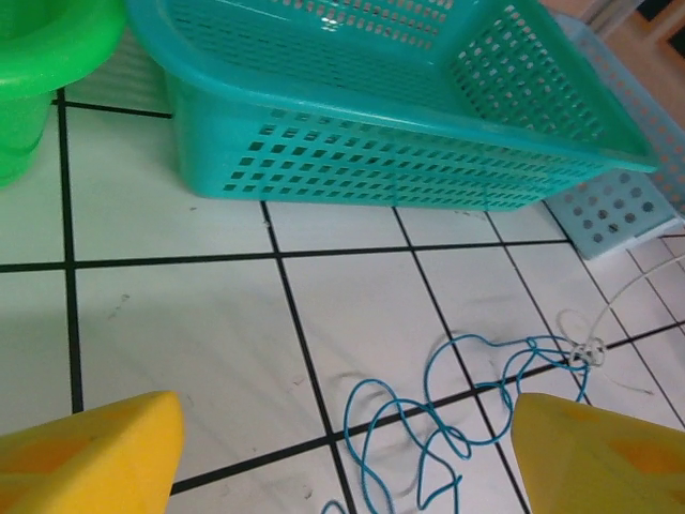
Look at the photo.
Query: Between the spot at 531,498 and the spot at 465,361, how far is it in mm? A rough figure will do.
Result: ~178 mm
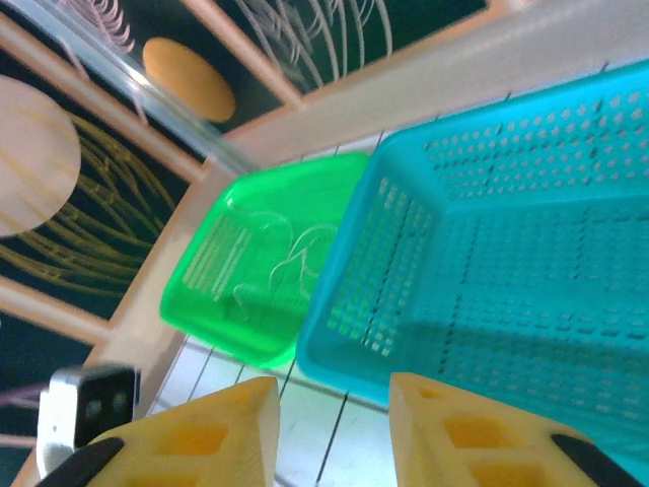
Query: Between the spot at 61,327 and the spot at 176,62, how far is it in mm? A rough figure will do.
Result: ~483 mm
